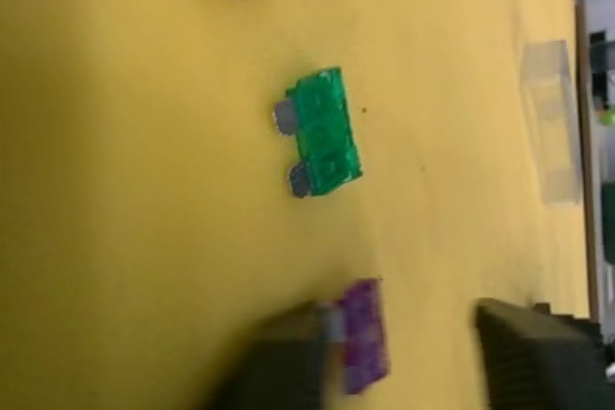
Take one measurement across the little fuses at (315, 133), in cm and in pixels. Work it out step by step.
Real size ≈ 1.9 cm
Edges: (303, 76), (329, 192)
Apparent size = √((329 - 303)² + (192 - 76)²) = 119 px
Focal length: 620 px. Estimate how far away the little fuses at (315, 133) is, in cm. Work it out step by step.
Depth = focal length × real size / apparent size = 620 × 1.9 / 119 = 9.9 cm
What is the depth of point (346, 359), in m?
0.10
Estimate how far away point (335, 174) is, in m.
0.10
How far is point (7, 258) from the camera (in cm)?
5.2
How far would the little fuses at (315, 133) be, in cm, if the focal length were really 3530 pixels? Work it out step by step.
Depth = focal length × real size / apparent size = 3530 × 1.9 / 119 = 56.4 cm
